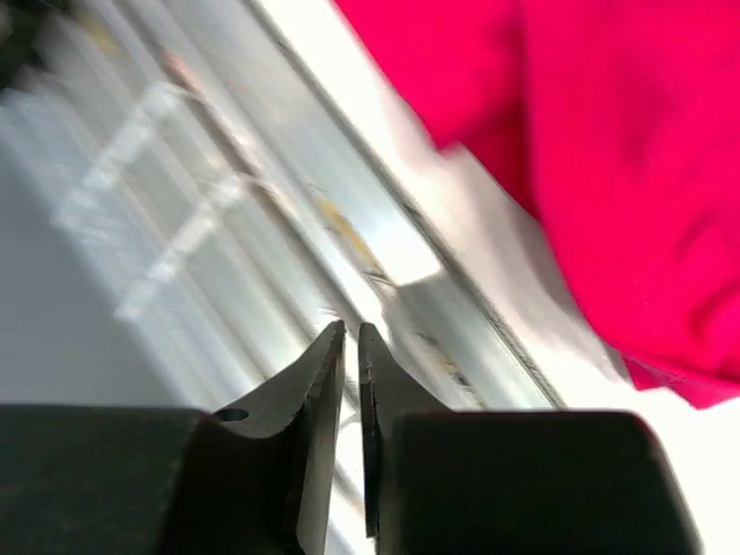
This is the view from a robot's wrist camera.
Question: Left or right of the gripper: the rails at (175, 208)?
Answer: Left.

Question: How much more forward travel do the fingers need to be level with the rails at (175, 208)?
Answer: 64 millimetres.

